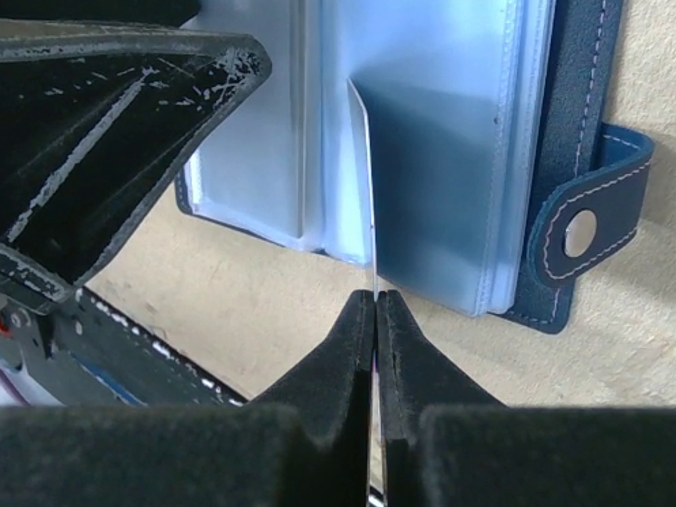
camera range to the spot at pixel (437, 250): 17 cm
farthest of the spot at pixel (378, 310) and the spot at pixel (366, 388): the spot at pixel (378, 310)
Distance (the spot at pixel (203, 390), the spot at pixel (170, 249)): 8 cm
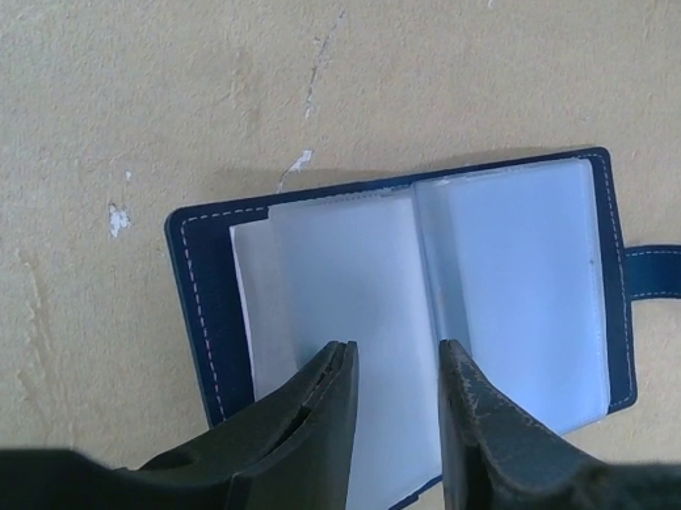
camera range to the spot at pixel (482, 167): 19 cm
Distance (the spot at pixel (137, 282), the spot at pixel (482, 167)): 11 cm
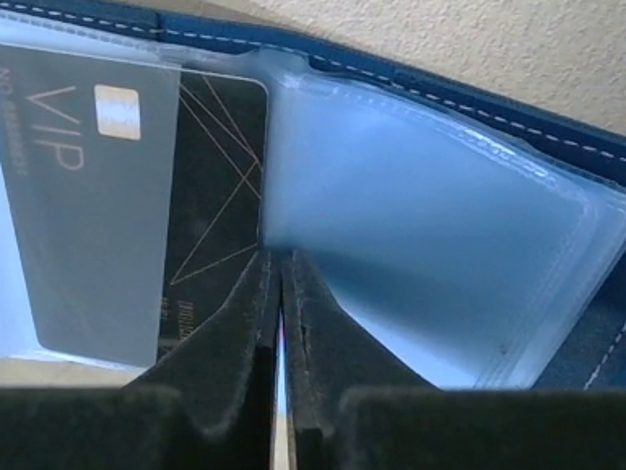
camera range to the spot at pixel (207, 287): 15 cm
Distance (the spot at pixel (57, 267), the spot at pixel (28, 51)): 5 cm
